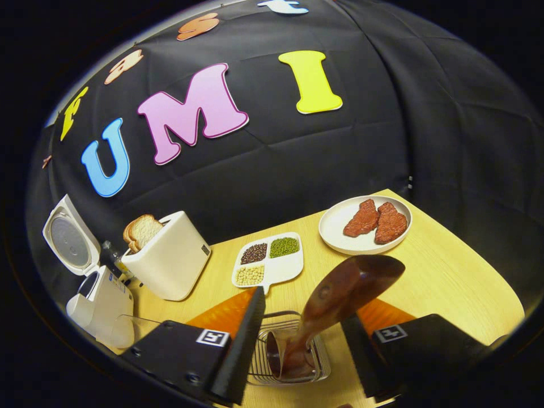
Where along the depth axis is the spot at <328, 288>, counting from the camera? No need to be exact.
3 inches.
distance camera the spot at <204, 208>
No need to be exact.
23 inches.
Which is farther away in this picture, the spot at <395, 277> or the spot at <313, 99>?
The spot at <313, 99>.
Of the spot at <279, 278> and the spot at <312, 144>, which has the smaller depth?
The spot at <279, 278>.
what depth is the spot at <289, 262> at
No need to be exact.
13 inches.
